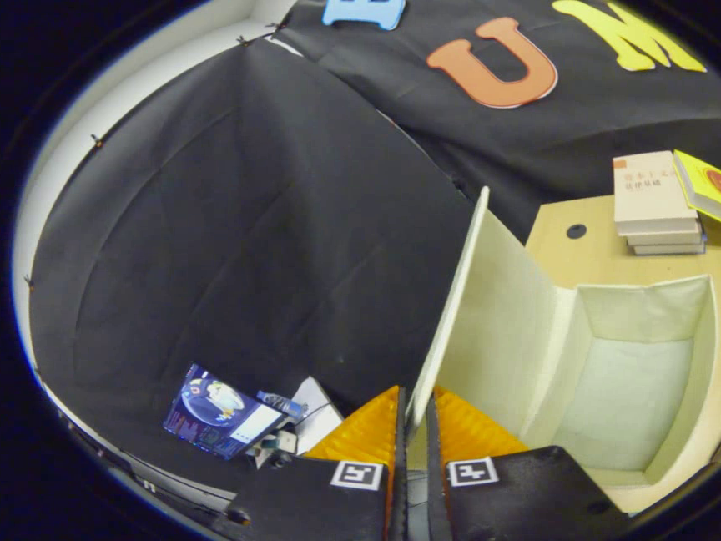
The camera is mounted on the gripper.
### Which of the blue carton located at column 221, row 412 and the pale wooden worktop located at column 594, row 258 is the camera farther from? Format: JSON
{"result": "blue carton"}

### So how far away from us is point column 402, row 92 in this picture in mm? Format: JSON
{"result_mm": 711}

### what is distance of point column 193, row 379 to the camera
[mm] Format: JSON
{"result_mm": 608}

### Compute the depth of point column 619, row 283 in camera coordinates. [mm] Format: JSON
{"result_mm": 343}

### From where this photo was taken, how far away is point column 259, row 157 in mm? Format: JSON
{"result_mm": 759}

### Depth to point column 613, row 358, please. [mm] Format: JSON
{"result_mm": 264}

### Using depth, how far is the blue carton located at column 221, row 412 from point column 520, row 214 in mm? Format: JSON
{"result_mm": 1255}

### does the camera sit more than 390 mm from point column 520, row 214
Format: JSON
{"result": true}

